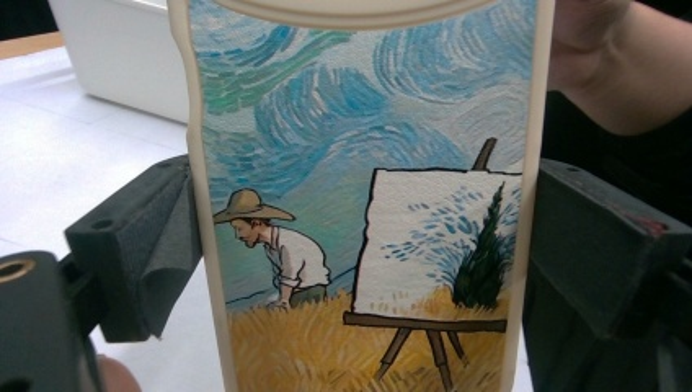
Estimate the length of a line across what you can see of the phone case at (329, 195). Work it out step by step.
Real size ≈ 7.5 cm
Endpoints: (196, 195), (532, 195)
Apparent size = 532 - 196 = 336 px
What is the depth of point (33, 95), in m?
0.312
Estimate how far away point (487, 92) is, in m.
0.073
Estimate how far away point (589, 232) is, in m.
0.067
